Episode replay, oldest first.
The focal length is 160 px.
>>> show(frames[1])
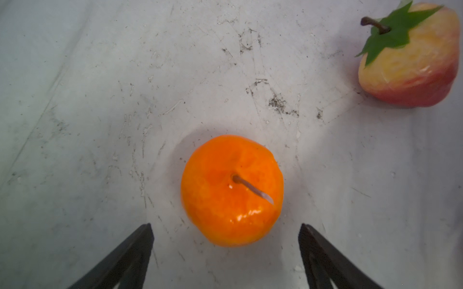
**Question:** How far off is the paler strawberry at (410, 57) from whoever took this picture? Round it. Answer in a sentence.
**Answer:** It's roughly 4 in from the lens.

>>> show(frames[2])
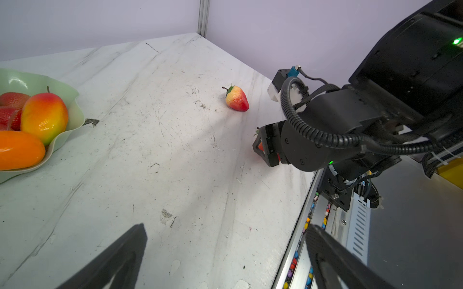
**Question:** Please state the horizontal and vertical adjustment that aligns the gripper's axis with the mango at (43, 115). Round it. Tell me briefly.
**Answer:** Just 10 in to the left and 1 in up.

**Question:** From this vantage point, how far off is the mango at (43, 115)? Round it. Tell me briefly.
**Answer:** Close to 9 in.

